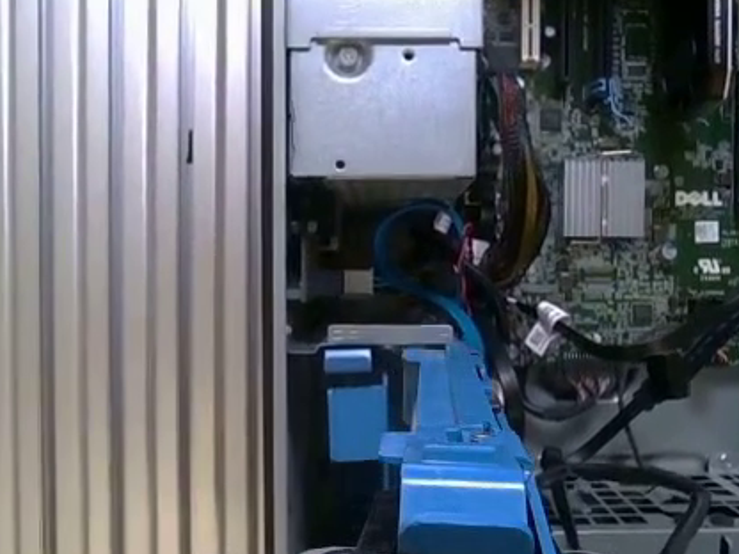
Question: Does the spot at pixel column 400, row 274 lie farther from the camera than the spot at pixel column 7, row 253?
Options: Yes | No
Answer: No

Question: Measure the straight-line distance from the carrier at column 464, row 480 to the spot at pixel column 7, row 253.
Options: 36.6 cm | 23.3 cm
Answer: 36.6 cm

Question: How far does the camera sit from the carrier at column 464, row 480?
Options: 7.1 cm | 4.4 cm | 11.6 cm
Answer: 11.6 cm

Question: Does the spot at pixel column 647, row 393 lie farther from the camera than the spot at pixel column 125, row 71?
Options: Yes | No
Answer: No

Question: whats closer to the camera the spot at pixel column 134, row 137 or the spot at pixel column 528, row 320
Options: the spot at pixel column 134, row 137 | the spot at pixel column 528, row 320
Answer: the spot at pixel column 528, row 320

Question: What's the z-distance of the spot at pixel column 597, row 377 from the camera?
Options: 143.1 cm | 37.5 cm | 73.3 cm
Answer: 37.5 cm

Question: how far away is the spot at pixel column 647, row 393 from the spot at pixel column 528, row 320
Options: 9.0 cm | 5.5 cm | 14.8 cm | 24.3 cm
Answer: 9.0 cm

